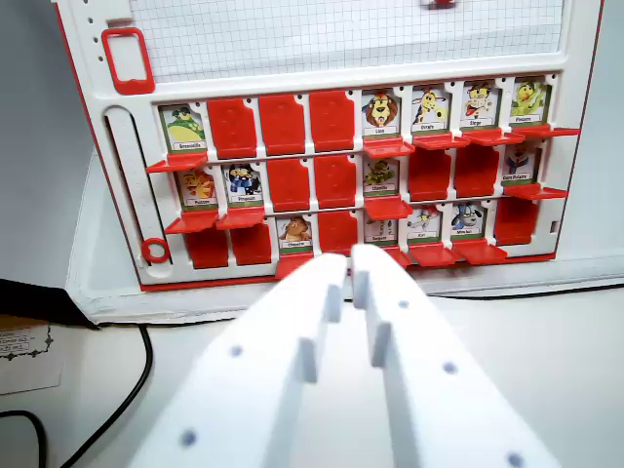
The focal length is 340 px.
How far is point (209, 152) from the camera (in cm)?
22.2
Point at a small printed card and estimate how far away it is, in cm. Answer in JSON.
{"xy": [380, 104], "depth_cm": 21.9}
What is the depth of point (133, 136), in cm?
21.7
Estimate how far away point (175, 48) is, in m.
0.200
